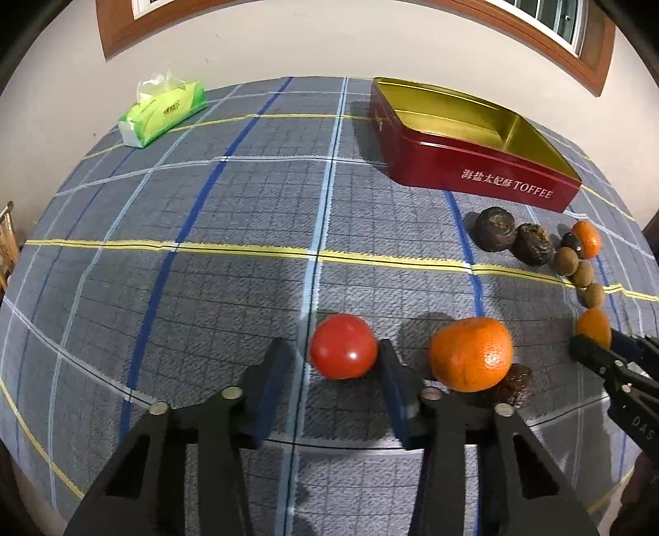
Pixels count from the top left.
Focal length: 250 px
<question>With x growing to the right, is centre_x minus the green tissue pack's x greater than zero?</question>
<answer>yes</answer>
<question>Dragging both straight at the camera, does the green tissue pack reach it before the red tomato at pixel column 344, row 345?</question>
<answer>no</answer>
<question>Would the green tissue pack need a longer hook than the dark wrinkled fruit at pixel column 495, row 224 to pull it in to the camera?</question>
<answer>yes</answer>
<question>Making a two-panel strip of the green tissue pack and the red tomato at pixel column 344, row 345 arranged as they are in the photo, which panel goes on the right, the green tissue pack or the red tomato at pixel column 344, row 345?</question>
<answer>the red tomato</answer>
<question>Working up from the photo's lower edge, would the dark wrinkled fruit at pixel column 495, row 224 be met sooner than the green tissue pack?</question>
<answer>yes</answer>
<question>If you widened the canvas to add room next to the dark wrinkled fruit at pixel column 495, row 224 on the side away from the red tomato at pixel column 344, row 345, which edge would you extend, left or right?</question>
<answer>right</answer>
